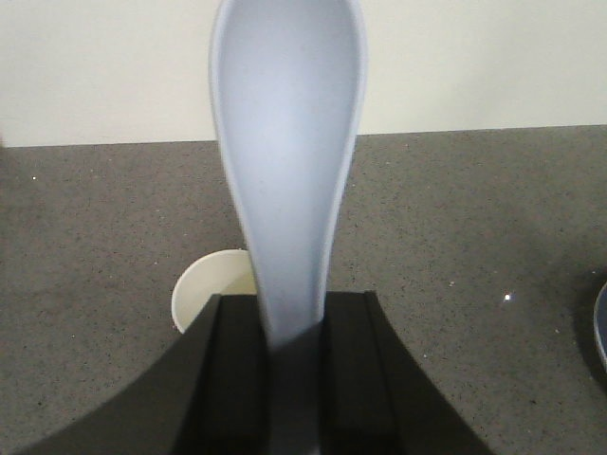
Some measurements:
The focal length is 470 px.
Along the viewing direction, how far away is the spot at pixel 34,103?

62.0 centimeters.

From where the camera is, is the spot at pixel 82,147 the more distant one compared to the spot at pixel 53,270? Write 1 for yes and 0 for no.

1

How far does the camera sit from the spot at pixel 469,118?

69.8 centimeters.

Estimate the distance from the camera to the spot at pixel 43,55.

57.3 centimeters.

